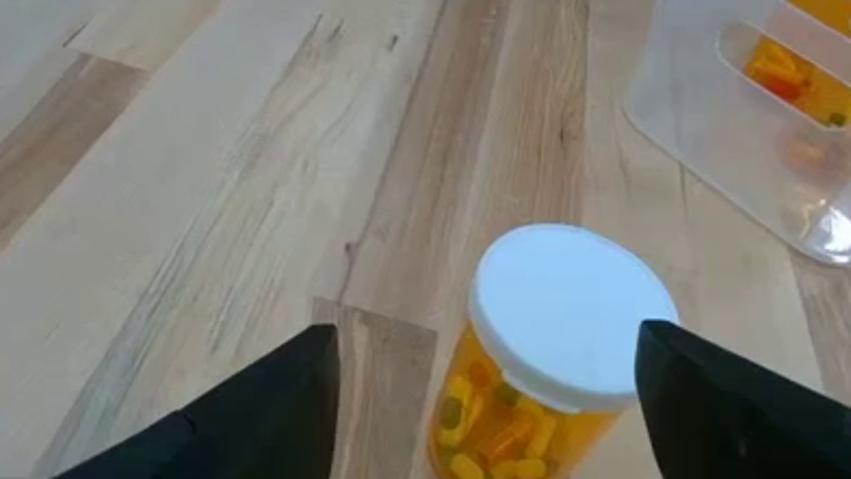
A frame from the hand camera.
Give the horizontal offset in the image from the fingertips to the pill bottle at (540, 391). A rough figure will do.

right 1 centimetre

Operator question: is the white cap at (568, 291) on the right of the gripper?

yes

how far till the fingertips are even with the pill bottle at (540, 391)
A rough figure will do.

3 centimetres

In gripper-forward terms, how far away is the white cap at (568, 291) from the tips? A rough figure will do.

5 centimetres

